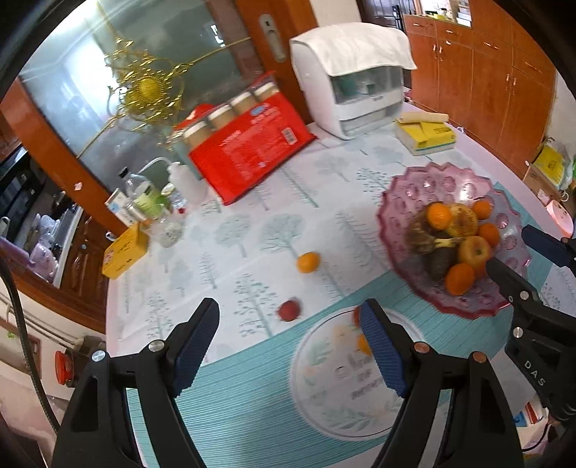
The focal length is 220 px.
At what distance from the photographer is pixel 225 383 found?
29.7 cm

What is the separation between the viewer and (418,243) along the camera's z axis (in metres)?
0.248

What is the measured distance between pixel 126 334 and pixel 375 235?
1.959ft

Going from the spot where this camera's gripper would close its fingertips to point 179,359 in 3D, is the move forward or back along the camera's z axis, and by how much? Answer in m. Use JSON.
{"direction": "back", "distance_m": 0.063}

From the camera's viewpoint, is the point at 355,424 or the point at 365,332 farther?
the point at 355,424

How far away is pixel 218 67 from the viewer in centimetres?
43.5

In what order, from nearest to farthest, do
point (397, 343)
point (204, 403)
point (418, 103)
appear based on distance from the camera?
point (397, 343) < point (204, 403) < point (418, 103)

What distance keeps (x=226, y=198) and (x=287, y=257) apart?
213 millimetres

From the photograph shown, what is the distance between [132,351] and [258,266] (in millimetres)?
368

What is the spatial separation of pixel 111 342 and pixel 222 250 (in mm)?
419

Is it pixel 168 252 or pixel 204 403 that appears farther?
pixel 168 252

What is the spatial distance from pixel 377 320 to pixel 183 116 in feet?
2.094

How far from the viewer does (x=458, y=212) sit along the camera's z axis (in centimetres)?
26.1

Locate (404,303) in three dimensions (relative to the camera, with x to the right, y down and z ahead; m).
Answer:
(0.174, 0.087, 0.287)

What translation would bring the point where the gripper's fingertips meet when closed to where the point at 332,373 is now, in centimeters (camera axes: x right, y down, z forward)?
(6.4, 14.6, 13.7)

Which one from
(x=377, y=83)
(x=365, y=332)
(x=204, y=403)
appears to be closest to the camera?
(x=365, y=332)

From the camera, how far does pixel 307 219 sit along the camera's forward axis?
420 millimetres

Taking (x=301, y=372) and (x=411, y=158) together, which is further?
(x=411, y=158)

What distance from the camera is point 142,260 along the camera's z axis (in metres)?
0.520

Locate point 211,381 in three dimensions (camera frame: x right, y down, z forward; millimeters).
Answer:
(-126, 230, 304)

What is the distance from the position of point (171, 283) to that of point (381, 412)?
1.535ft

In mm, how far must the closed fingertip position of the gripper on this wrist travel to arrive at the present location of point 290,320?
199

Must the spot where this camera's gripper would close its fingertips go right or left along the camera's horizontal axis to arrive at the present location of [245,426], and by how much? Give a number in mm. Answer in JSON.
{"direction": "left", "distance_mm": 62}

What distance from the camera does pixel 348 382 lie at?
25.3 centimetres

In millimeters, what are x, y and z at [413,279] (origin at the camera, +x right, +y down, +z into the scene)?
(157, 44, 241)

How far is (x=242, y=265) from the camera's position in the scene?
0.408 meters

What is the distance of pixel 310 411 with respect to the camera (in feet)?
0.800
